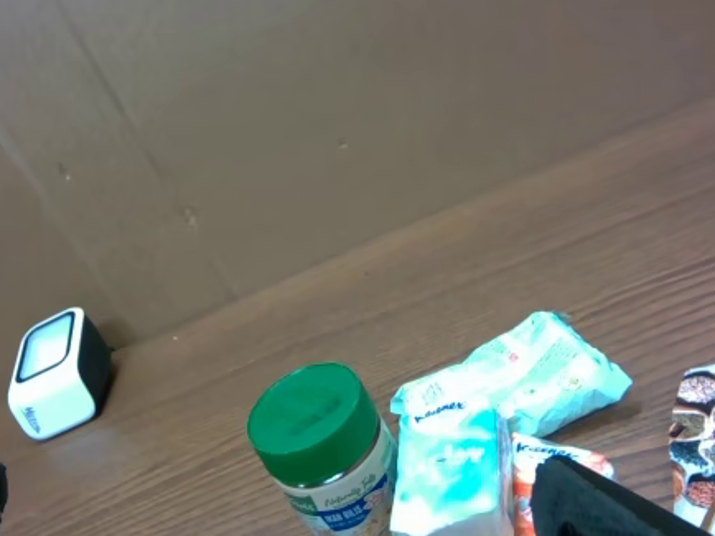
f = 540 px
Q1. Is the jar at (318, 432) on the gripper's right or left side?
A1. That's right.

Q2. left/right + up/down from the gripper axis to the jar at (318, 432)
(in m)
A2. Move the gripper 0.018 m right and 0.099 m down.

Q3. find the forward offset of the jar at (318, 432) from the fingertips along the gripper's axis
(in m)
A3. 0.131 m forward.

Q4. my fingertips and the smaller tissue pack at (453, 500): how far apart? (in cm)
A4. approx 16.5 cm

